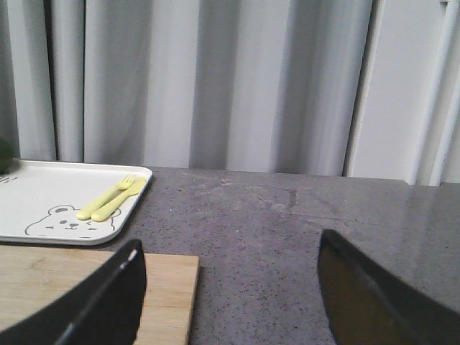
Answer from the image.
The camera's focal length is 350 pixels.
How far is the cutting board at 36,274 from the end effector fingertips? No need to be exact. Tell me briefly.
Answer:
About 33 cm.
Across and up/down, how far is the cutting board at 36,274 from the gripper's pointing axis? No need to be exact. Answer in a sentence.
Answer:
It's 20 cm to the left and 17 cm down.
